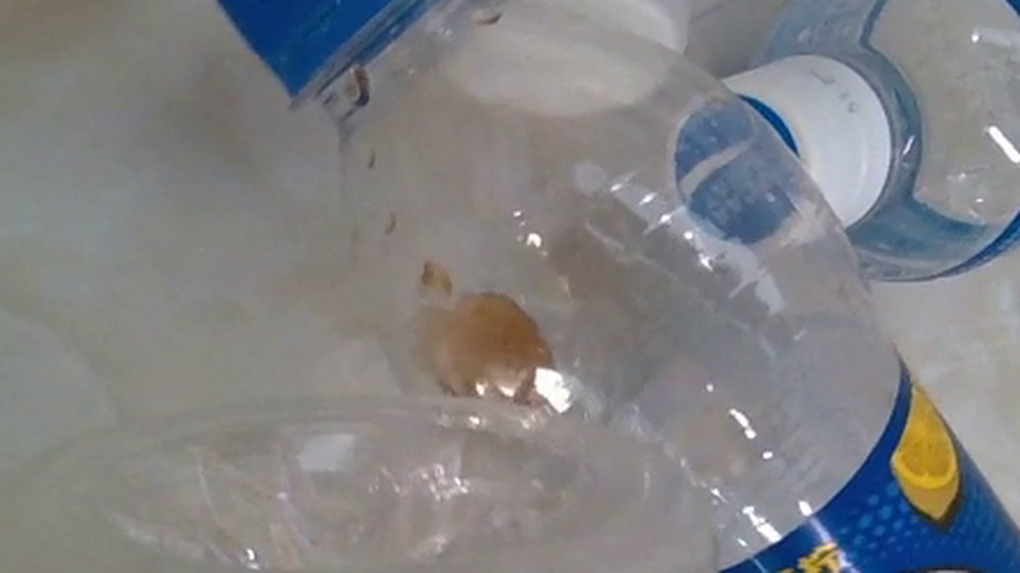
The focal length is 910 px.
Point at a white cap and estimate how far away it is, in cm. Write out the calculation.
Pixel: (819, 101)
Opposite edges: (778, 60), (884, 186)
Size in the image = sqrt((884 - 778)**2 + (186 - 60)**2) = 165 px
True size ~ 2.8 cm
Depth = focal length * true size / size in the image = 910 * 2.8 / 165 = 15.4 cm
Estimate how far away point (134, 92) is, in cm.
13.3
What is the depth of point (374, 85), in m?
0.119
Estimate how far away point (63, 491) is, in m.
0.121
